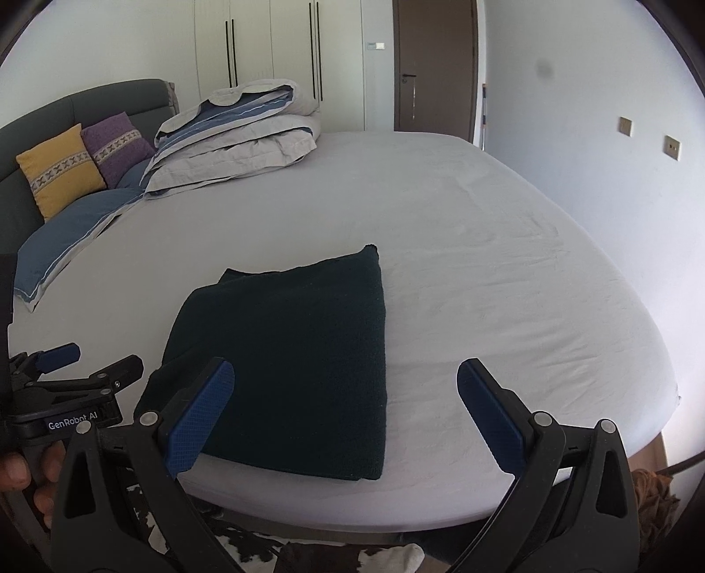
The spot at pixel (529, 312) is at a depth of 14.3 inches.
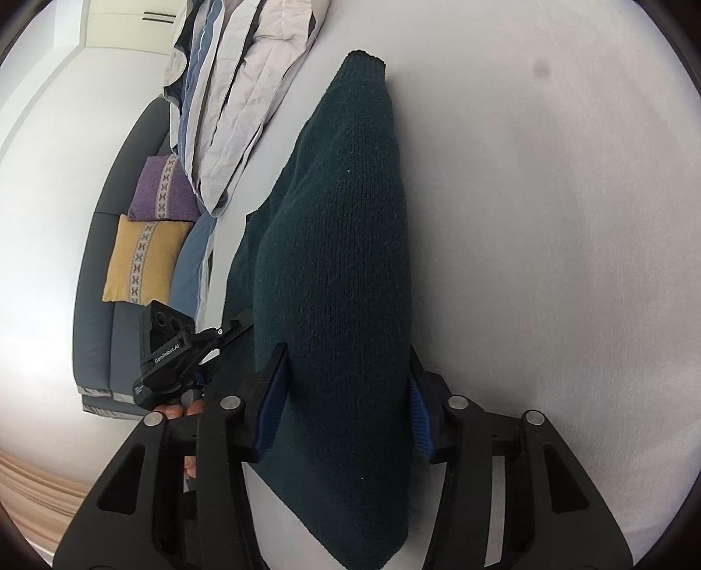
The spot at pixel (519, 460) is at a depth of 2.2 inches.
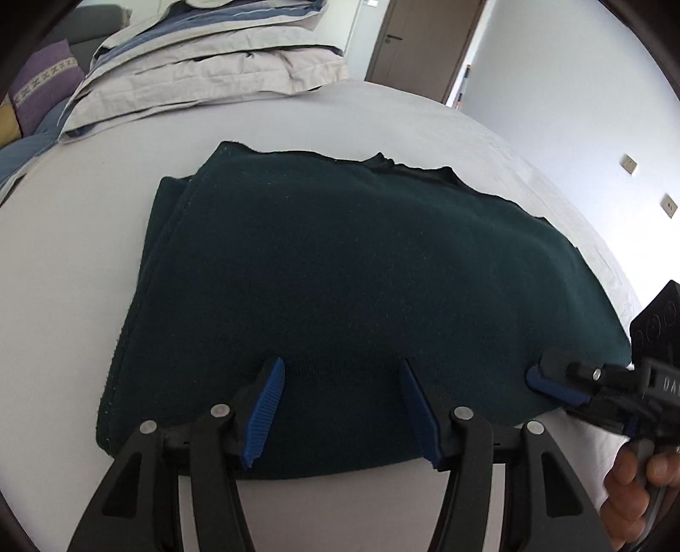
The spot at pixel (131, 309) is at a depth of 4.1 inches.
